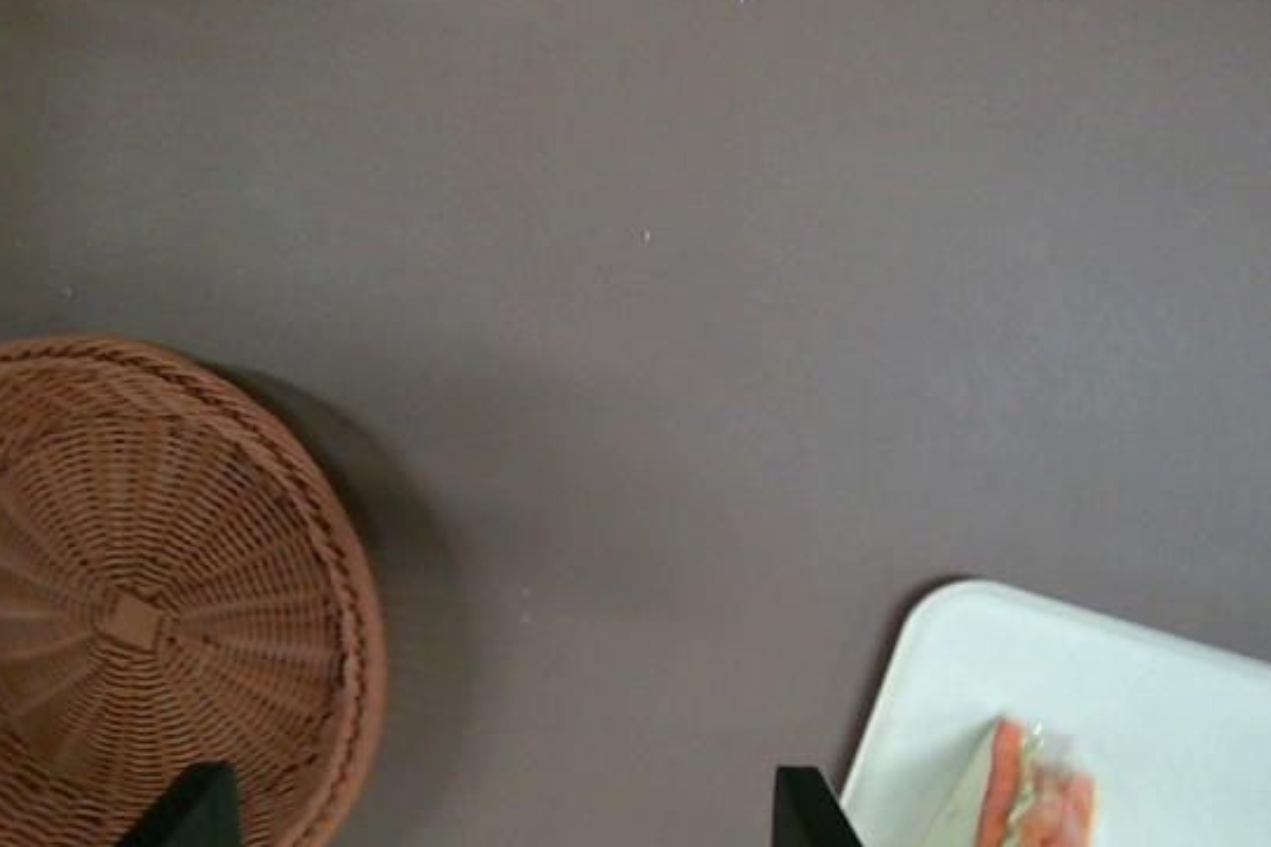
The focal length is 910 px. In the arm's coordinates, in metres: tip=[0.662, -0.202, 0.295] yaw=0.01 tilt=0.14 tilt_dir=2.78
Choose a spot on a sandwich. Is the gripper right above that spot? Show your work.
Sandwich: at (1037, 829)
Going straight down, the gripper lands at: (631, 524)
Gap right in the image ≈ 0.177 m
Gap up in the image ≈ -0.121 m
Image right, in the arm's axes = (cos(yaw), sin(yaw)) = (cos(0.01), sin(0.01)) = (1.000, 0.010)
Image up, in the arm's axes = (-sin(yaw), cos(yaw)) = (-0.010, 1.000)
Move = gap right × image right + gap up × image up = 0.177 × (1.000, 0.010) + (-0.121) × (-0.010, 1.000) = (0.178, -0.119) m
New position = tip + move = (0.662, -0.202) + (0.178, -0.119) = (0.840, -0.321) m
Length of the move = √(0.178² + (-0.119)²) = 0.214 m
Lined up (within 0.02 m)? 0.214 ≥ 0.02, so no
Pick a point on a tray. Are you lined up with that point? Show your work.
Tray: at (1176, 719)
Going straight down, the gripper lands at: (631, 524)
Gap right in the image ≈ 0.255 m
Gap up in the image ≈ -0.089 m
Image right, in the arm's axes = (cos(yaw), sin(yaw)) = (cos(0.01), sin(0.01)) = (1.000, 0.010)
Image up, in the arm's axes = (-sin(yaw), cos(yaw)) = (-0.010, 1.000)
Move = gap right × image right + gap up × image up = 0.255 × (1.000, 0.010) + (-0.089) × (-0.010, 1.000) = (0.256, -0.086) m
New position = tip + move = (0.662, -0.202) + (0.256, -0.086) = (0.918, -0.288) m
Length of the move = √(0.256² + (-0.086)²) = 0.270 m
Lined up (within 0.02 m)? 0.270 ≥ 0.02, so no
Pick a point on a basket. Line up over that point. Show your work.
Basket: at (106, 611)
Going straight down, the gripper lands at: (631, 524)
Gap right in the image ≈ -0.271 m
Gap up in the image ≈ -0.046 m
Image right, in the arm's axes = (cos(yaw), sin(yaw)) = (cos(0.01), sin(0.01)) = (1.000, 0.010)
Image up, in the arm's axes = (-sin(yaw), cos(yaw)) = (-0.010, 1.000)
Move = gap right × image right + gap up × image up = -0.271 × (1.000, 0.010) + (-0.046) × (-0.010, 1.000) = (-0.271, -0.049) m
New position = tip + move = (0.662, -0.202) + (-0.271, -0.049) = (0.391, -0.251) m
Length of the move = √((-0.271)² + (-0.049)²) = 0.275 m
Lined up already (within 0.02 m)? 0.275 ≥ 0.02, so no
